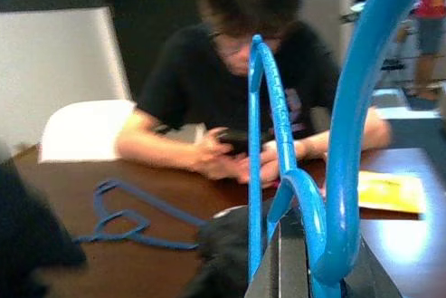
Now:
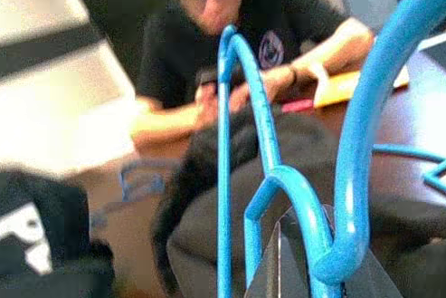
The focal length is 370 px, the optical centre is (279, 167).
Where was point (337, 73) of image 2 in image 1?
hidden
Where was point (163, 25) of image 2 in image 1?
[185, 47]
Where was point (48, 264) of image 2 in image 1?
out of view
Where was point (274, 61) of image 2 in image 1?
hidden
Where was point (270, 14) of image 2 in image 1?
[295, 73]
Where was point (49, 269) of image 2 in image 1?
out of view
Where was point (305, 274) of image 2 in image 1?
on the gripper
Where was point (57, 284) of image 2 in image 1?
out of view
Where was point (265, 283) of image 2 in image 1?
on the gripper
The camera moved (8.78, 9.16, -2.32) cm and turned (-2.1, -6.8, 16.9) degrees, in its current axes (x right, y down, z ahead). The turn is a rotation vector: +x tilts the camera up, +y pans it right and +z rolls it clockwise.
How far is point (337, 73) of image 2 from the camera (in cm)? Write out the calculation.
In image 1: hidden, so can't triangulate
Depth ≈ 71.7 cm
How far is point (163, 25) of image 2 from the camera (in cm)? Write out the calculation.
In image 1: (185, 47)
Lens distortion: small
With the camera's turn undone = (185, 47) rotated by (2.1, 6.8, -16.9) degrees = (197, 61)
Shift in y = 61 - 25 = 36 px
Pixels from centre = 61 - 167 = -106 px
Depth = (focal length * move down - pixels from centre * move ahead) / shift = (370 * 9.16 - (-106) * (-2.32)) / 36 = (3389.2 - 245.92) / 36 = 3143.28 / 36 = 87.3 cm
